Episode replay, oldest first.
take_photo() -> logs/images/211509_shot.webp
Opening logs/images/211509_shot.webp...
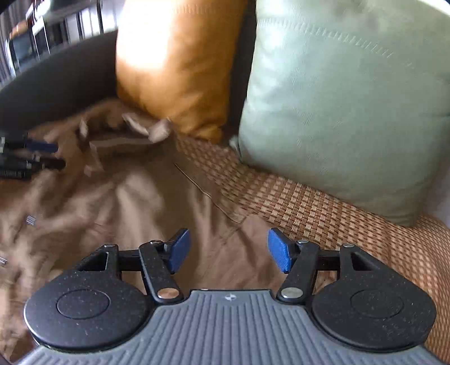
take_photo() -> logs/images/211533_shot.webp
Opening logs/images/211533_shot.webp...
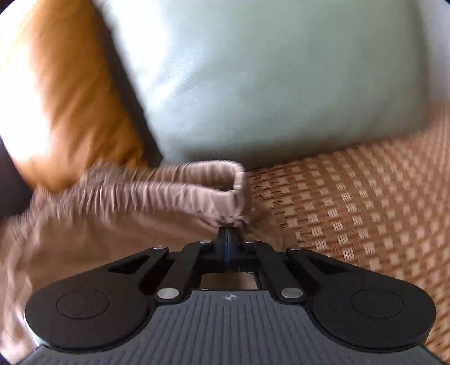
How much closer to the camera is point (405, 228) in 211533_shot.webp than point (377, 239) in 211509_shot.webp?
128 mm.
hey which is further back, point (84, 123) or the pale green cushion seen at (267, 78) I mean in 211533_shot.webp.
Point (84, 123).
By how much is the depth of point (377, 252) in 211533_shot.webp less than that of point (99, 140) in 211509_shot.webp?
207 mm.
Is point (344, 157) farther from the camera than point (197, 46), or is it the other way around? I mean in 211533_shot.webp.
Point (344, 157).
